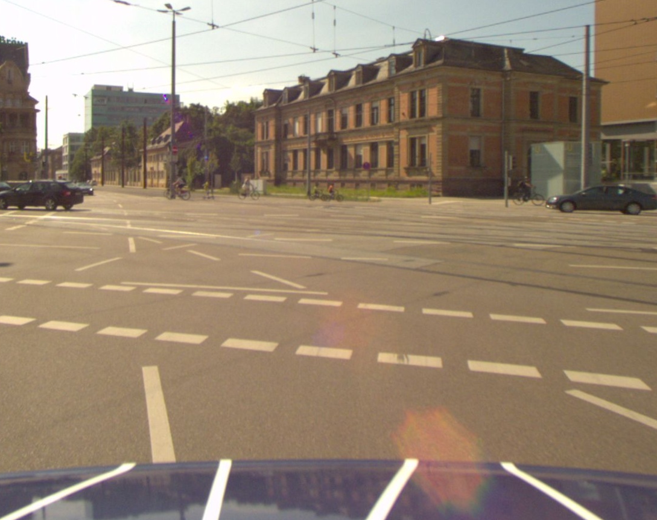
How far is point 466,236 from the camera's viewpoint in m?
16.5

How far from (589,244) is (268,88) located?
6328 cm

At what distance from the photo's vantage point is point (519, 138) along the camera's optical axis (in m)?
50.6

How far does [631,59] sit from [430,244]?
2354 inches

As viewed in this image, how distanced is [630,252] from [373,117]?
145 feet

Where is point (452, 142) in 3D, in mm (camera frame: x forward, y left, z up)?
(47520, -9741, 9900)

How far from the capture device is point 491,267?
1112 cm

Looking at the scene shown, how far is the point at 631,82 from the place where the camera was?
63.2 m

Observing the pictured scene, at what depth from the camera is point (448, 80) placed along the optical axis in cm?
4639

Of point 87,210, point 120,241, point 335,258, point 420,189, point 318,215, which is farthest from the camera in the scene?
point 420,189

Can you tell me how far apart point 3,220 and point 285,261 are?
1373 centimetres

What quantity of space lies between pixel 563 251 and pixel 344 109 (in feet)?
161

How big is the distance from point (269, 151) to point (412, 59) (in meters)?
26.9

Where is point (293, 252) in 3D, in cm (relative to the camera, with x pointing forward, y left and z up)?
(1224, 89, 17)

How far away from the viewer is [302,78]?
72058 millimetres

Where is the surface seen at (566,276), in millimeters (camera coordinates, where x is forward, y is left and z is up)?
(10266, -3833, -195)

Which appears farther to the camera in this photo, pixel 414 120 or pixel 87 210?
pixel 414 120

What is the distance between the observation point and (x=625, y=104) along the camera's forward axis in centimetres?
6385

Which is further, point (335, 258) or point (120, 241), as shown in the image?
point (120, 241)

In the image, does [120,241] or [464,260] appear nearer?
[464,260]

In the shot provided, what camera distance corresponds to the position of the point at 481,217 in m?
23.9

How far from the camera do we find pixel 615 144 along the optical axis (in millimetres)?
81792

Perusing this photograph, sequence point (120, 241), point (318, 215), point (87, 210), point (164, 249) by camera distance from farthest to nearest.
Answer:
point (87, 210)
point (318, 215)
point (120, 241)
point (164, 249)
